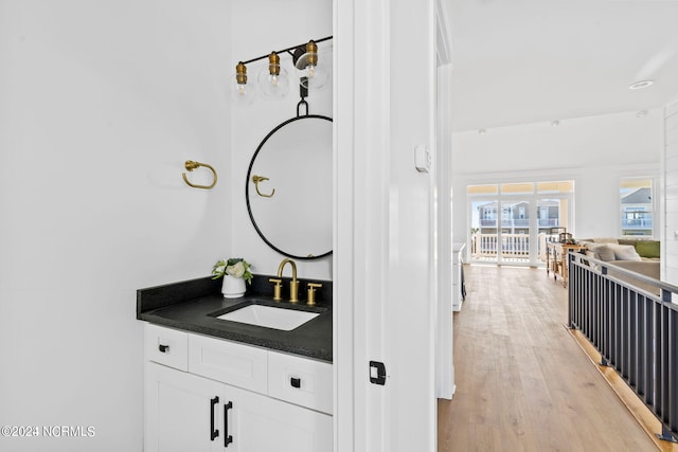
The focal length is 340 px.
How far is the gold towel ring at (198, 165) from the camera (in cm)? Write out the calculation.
Opposite edges: (181, 175), (218, 175)
True size ≈ 17.9 cm
Apparent size = 218 − 181 = 37 px
Distance from the camera = focal length × true size / apparent size = 340 × 17.9 / 37 = 164.5 cm
